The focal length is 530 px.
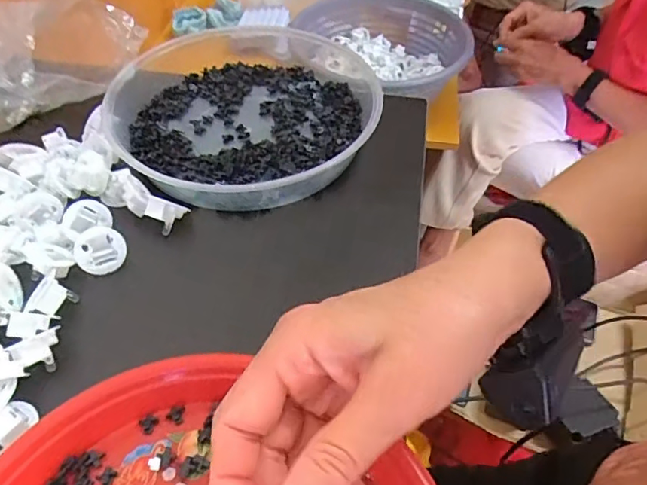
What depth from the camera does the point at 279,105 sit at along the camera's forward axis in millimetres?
496

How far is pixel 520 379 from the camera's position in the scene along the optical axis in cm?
24.8

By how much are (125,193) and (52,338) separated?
0.125m

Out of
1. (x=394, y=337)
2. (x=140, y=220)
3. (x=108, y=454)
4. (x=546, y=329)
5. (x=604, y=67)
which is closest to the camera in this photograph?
(x=394, y=337)

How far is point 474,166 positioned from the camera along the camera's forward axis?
3.241 ft

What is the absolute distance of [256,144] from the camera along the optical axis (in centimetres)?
45.0

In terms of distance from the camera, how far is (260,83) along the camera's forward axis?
0.524 meters

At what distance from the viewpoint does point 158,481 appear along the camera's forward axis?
0.916 ft

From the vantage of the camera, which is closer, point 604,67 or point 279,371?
point 279,371

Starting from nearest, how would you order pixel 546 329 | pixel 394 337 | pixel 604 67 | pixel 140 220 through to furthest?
pixel 394 337
pixel 546 329
pixel 140 220
pixel 604 67

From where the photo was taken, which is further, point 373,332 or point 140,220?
point 140,220

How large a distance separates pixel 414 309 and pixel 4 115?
45.0 cm

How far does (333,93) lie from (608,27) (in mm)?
684

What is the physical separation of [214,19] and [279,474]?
3.397 feet

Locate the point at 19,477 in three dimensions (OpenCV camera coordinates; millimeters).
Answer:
(-156, 121, 271)

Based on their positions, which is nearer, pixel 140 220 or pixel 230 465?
pixel 230 465

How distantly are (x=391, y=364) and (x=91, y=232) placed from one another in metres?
0.268

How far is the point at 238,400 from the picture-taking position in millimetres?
199

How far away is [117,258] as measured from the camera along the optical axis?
1.232 ft

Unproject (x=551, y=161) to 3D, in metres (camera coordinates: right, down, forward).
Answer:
(0.442, -0.157, 1.022)

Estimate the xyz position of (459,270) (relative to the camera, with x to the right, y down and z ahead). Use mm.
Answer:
(54, 11, 208)

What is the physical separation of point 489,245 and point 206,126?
12.94 inches

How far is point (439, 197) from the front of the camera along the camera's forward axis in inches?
41.80
